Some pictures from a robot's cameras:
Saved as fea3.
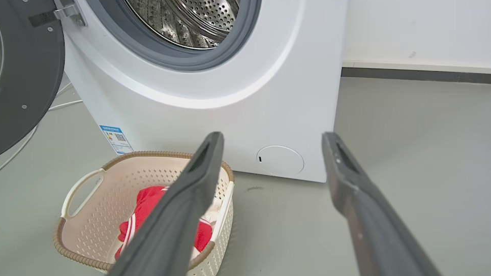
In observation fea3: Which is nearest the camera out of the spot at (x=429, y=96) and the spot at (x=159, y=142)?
the spot at (x=159, y=142)
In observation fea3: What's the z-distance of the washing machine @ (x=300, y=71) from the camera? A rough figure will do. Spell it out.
forty-two centimetres
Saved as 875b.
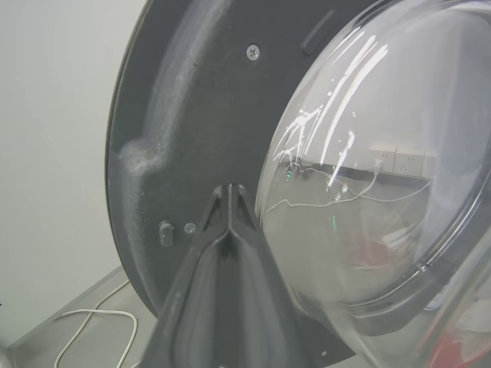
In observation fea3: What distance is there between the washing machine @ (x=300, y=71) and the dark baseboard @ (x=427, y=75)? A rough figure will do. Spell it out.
seventy-eight centimetres
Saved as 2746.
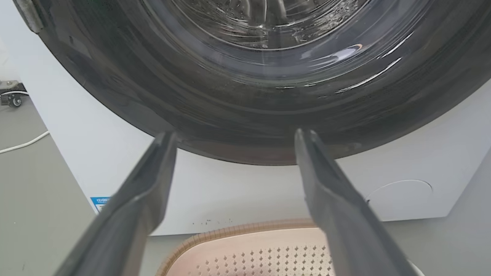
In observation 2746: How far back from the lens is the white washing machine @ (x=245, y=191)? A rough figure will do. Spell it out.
forty-seven centimetres
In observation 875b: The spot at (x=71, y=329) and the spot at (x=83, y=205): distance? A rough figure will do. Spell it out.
forty-eight centimetres
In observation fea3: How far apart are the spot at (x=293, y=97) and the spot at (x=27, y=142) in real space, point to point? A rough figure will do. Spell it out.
one hundred centimetres
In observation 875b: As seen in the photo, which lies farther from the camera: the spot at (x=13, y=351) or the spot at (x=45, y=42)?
the spot at (x=13, y=351)
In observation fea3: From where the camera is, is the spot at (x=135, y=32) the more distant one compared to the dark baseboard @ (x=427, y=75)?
nope
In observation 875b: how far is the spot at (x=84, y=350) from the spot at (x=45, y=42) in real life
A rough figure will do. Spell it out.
eighty-eight centimetres
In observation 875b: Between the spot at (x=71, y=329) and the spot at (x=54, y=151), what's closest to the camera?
the spot at (x=54, y=151)
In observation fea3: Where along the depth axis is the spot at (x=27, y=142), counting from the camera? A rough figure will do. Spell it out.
ninety-five centimetres
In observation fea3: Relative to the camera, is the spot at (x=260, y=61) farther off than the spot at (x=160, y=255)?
yep
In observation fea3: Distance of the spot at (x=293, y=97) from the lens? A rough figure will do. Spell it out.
forty-six centimetres
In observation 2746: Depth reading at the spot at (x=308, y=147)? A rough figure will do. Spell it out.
nine centimetres
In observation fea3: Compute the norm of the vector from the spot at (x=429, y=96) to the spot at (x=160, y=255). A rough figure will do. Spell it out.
one hundred five centimetres
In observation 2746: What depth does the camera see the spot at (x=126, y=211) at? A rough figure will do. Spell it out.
eight centimetres
